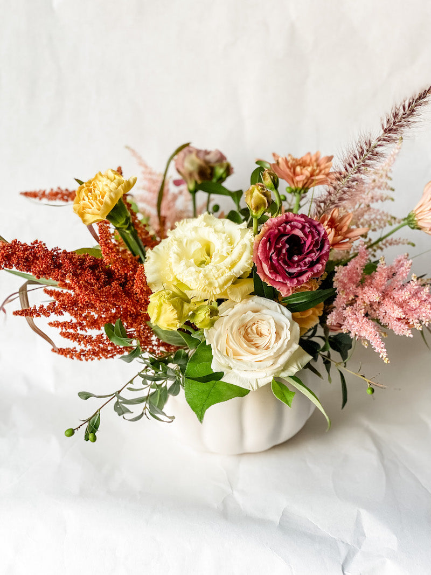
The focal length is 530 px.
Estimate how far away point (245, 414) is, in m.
0.68
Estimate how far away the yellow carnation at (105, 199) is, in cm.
55.8
